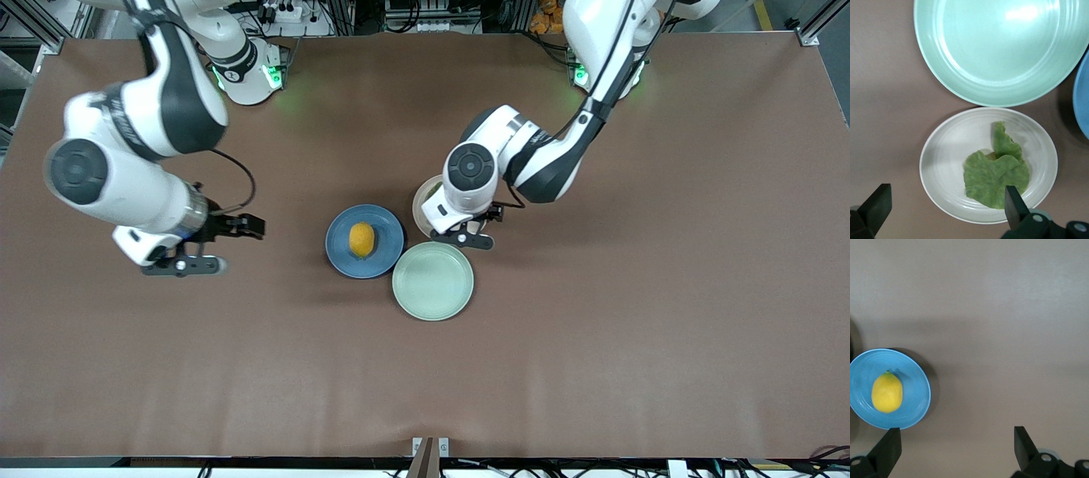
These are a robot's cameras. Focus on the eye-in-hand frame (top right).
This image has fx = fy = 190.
Q: Please check if the fingers are aligned to the green lettuce at pixel [996, 175] within 0.04 m. (Y/N)
A: N.
Q: Say how the jaws should travel, in their own frame, to arrive at the bare mint-green plate at pixel [999, 44]. (Unit: m) Tell me briefly.
A: Move the gripper 0.058 m to the right, 0.150 m up and 0.086 m forward.
Q: How deep is the green lettuce at pixel [996, 175] relative to the fingertips, in the gripper's pointing direction in m? Tell me briefly.
A: About 0.119 m along the axis.
